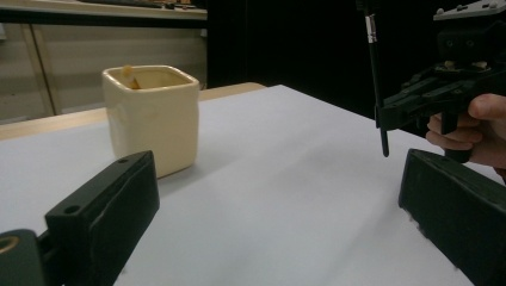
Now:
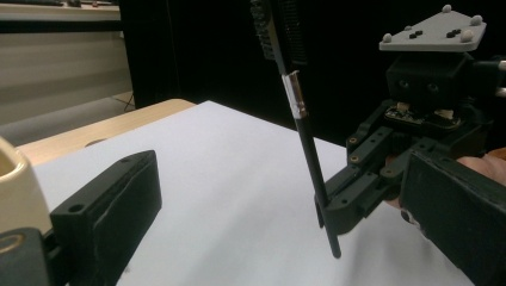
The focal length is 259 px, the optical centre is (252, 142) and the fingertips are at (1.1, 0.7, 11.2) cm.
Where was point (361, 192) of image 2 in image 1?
[406, 101]
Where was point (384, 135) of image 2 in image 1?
[431, 80]
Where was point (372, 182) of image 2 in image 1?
[415, 99]
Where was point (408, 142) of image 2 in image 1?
[447, 83]
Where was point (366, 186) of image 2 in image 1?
[411, 99]
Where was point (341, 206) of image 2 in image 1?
[392, 107]
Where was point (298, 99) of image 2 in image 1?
[373, 30]
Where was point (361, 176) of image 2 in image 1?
[408, 96]
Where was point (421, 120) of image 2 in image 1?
[460, 69]
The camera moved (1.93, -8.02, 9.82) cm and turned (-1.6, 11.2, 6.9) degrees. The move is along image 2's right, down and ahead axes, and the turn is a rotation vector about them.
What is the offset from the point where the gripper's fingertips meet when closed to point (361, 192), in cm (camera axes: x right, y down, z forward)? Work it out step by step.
Match in image 1: (406, 101)
Lens distortion: small
Corrected for the turn = (406, 101) rotated by (1.6, -11.2, -6.9) degrees = (339, 84)
Disparity in y = 84 - 192 = -108 px
Pixels from centre = 84 - 142 = -58 px
Depth = (focal length · move down - pixels from centre · move ahead) / disparity = (259 · (-8.02) - (-58) · 9.82) / (-108) = (-2077.18 - (-569.56)) / (-108) = -1507.62 / (-108) = 14.0 cm
Right of the camera = (x - centre x) · depth / focal length = (361 - 252) · 14.0 / 259 = 5.9 cm
Down from the camera = (y - centre y) · depth / focal length = (192 - 142) · 14.0 / 259 = 2.7 cm
From the fingertips = (right, down, depth) - fingertips = (5.9, 2.7, 14.0) - (1.1, 0.7, 11.2) = (4.8, 2.0, 2.8) cm
Between the fingers? no
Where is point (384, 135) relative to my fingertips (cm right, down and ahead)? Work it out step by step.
Match in image 1: (431, 80)
Lens distortion: small
Corrected for the turn = (431, 80) rotated by (1.6, -11.2, -6.9) degrees = (357, 63)
Disparity in y = 63 - 135 = -72 px
Pixels from centre = 63 - 142 = -79 px
Depth = (focal length · move down - pixels from centre · move ahead) / disparity = (259 · (-8.02) - (-79) · 9.82) / (-72) = (-2077.18 - (-775.78)) / (-72) = -1301.4 / (-72) = 18.1 cm
Right of the camera = (x - centre x) · depth / focal length = (384 - 252) · 18.1 / 259 = 9.2 cm
Down from the camera = (y - centre y) · depth / focal length = (135 - 142) · 18.1 / 259 = -0.5 cm
From the fingertips = (right, down, depth) - fingertips = (9.2, -0.5, 18.1) - (1.1, 0.7, 11.2) = (8.1, -1.2, 6.9) cm
Between the fingers? no
